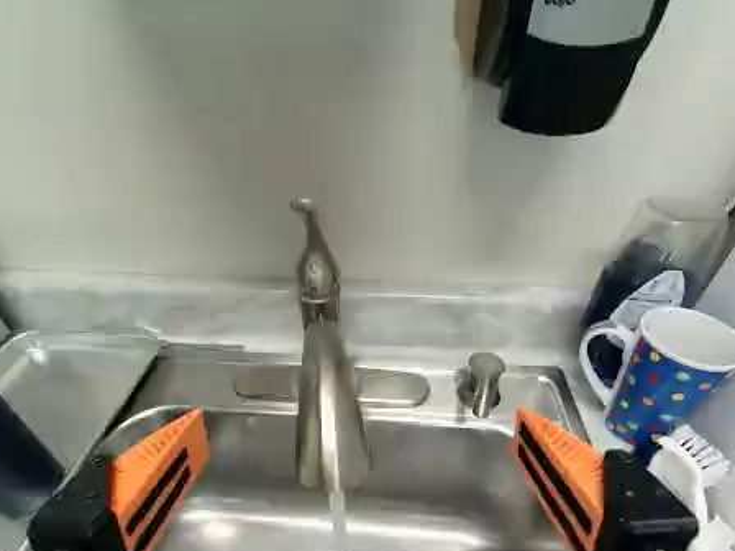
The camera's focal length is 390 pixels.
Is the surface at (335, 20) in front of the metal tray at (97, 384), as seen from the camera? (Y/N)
Y
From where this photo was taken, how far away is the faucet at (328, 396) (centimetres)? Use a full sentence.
The range from the camera to the faucet at (328, 396) is 25.5 centimetres.
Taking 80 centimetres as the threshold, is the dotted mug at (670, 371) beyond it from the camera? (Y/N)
N
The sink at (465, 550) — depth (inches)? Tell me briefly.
The depth of the sink at (465, 550) is 20.0 inches.
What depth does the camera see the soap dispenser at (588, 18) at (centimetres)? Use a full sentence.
The soap dispenser at (588, 18) has a depth from the camera of 28.9 centimetres.
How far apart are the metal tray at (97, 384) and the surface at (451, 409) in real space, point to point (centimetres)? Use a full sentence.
Measured in 3D, the distance from the metal tray at (97, 384) to the surface at (451, 409) is 47.8 centimetres.
